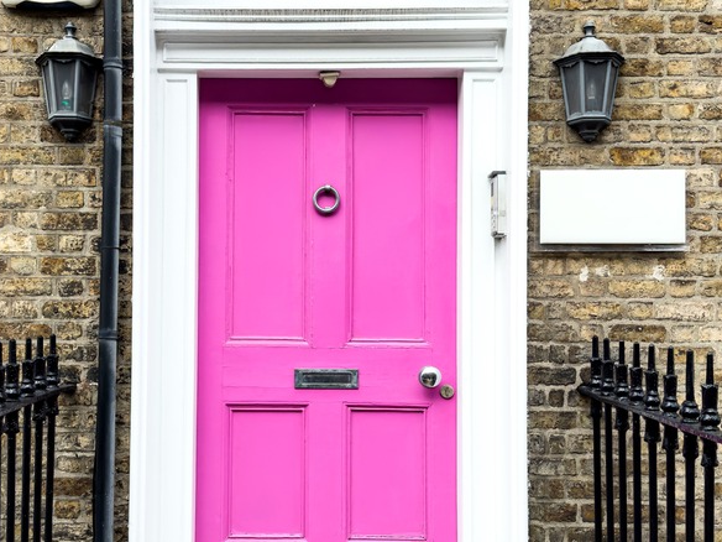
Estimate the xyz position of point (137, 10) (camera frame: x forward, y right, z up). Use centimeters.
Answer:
(313, -88, 103)

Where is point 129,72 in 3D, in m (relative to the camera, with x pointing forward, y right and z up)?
(3.16, -0.93, 0.79)

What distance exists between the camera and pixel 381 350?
10.9 ft

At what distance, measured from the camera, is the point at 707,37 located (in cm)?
324

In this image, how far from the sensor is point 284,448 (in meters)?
3.31

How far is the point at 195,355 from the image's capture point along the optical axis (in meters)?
3.22

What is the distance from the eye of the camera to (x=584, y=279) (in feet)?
10.5

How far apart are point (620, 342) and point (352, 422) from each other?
3.64 feet

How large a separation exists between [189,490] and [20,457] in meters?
0.67

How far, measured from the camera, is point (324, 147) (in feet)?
11.0

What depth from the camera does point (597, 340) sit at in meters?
3.10

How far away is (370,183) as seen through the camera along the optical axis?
338cm

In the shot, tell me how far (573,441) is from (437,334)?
669 millimetres

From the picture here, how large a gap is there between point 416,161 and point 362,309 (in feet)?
2.17

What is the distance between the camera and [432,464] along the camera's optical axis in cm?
332

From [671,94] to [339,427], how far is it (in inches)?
73.6

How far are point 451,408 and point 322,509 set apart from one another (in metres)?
0.67

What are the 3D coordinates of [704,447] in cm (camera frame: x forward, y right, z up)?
(211, 88, -45)
